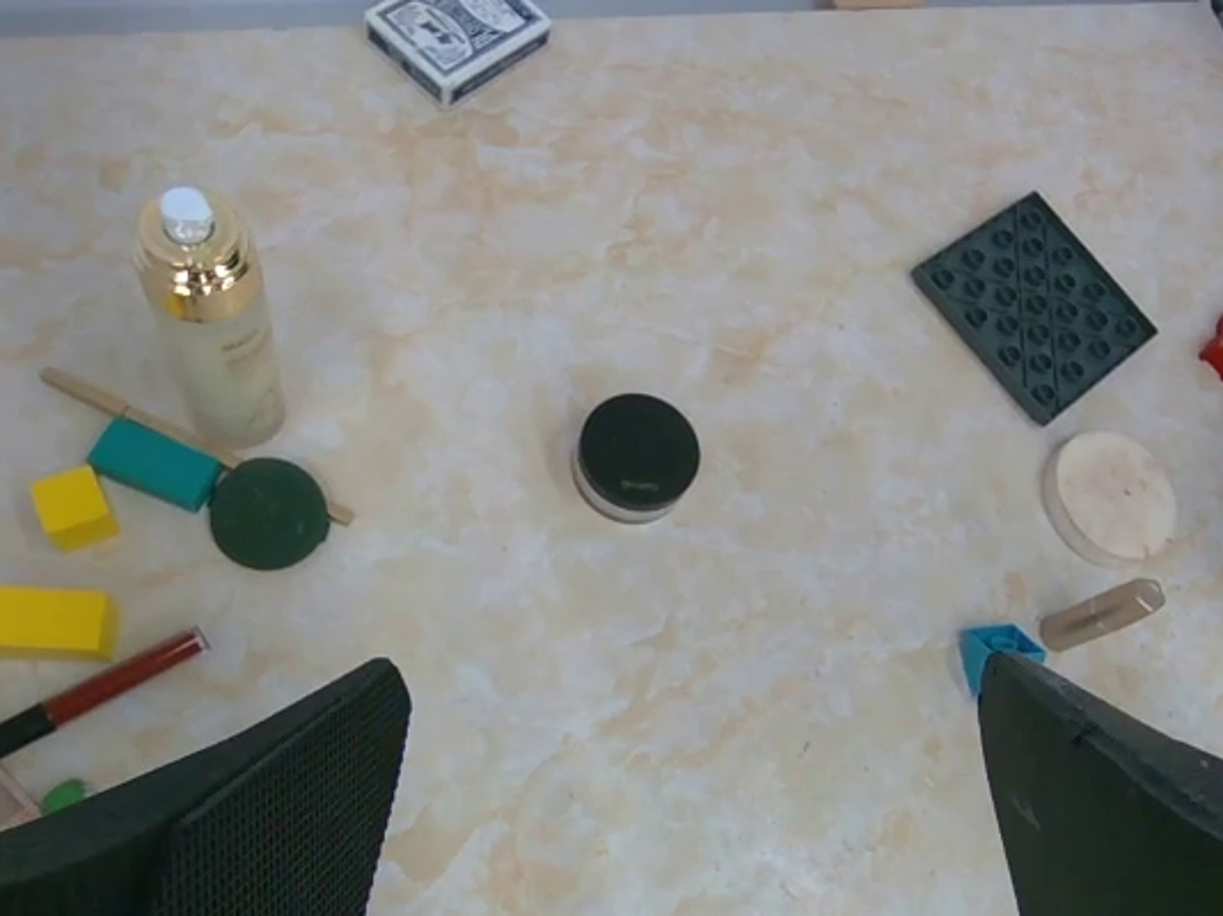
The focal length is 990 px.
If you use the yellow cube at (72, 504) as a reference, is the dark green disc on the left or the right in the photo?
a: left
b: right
b: right
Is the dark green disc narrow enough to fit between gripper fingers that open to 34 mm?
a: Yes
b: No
b: No
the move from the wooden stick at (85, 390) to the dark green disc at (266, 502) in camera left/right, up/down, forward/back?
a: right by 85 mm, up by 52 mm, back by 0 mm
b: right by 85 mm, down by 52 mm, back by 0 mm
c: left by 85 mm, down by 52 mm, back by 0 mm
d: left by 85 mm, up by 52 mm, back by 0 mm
b: right by 85 mm, down by 52 mm, back by 0 mm
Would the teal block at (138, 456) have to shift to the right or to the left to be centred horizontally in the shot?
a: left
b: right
b: right
